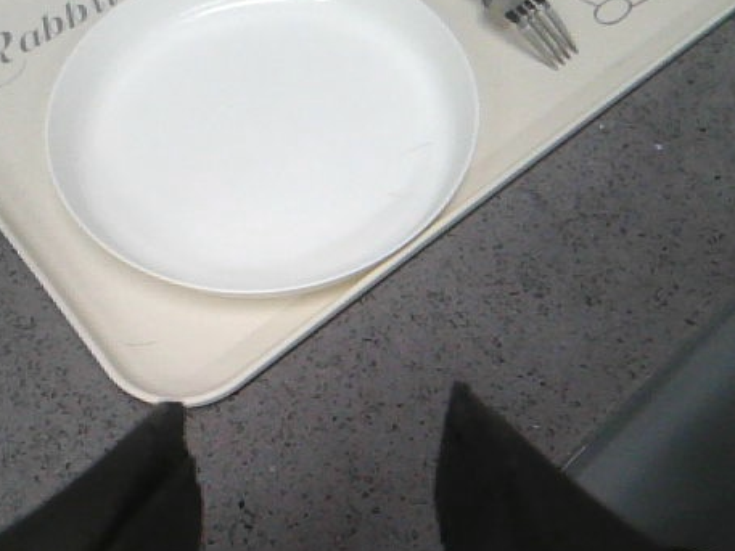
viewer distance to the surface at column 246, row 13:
15.2 in
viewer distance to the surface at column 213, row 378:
11.6 in
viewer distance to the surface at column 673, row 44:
15.0 in
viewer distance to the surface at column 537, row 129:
14.0 in
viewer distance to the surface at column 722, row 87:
14.5 in
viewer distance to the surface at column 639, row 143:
13.9 in
